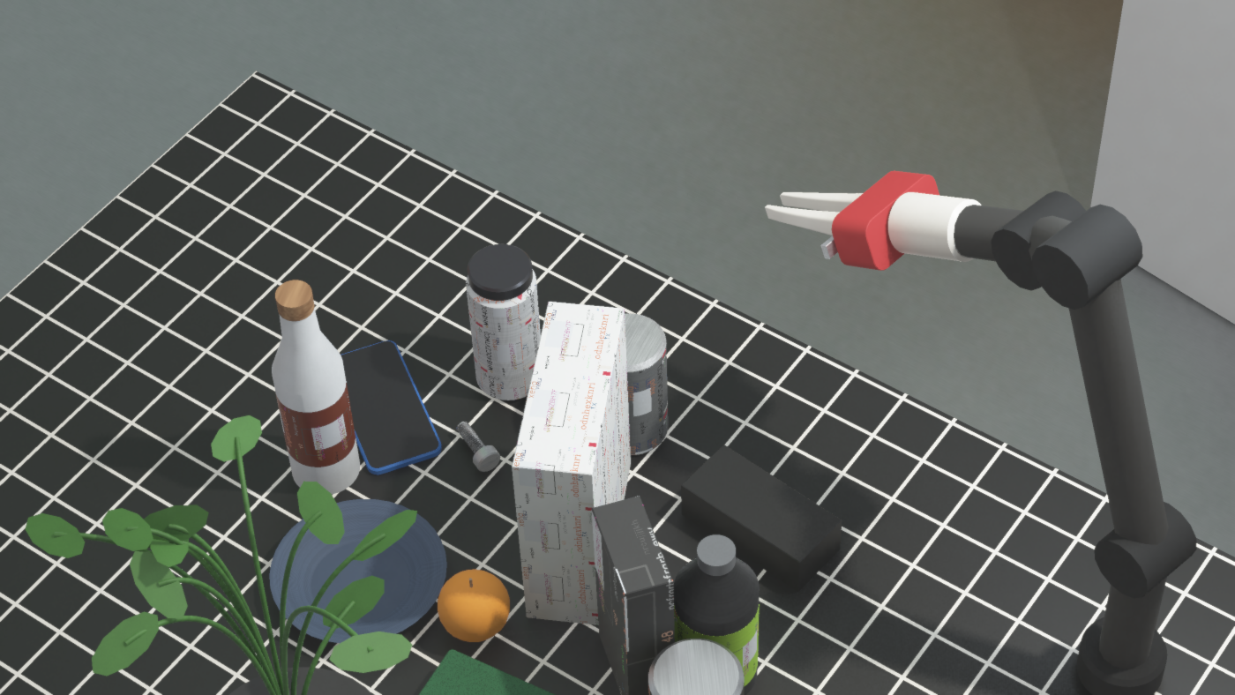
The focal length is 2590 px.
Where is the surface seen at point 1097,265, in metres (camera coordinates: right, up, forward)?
(0.336, 0.057, 1.812)

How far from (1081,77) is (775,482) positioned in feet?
5.677

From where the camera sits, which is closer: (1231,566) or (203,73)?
(1231,566)

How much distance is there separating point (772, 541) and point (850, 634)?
10.1 cm

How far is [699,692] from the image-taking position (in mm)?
1985

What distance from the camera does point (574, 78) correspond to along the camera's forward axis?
12.439 ft

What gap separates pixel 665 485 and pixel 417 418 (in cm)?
23.1

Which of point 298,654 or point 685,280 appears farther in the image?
point 685,280

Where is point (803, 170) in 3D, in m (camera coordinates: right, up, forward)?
(0.262, 0.250, 3.655)

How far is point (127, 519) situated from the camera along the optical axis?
67.92 inches

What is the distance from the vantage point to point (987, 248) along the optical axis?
195.7 centimetres

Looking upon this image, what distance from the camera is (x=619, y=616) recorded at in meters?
2.016

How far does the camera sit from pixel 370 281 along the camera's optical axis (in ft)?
7.936

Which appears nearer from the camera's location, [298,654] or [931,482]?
[298,654]

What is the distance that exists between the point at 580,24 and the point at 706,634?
197.1 centimetres

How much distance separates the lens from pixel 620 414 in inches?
84.91

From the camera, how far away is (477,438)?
2.273 m
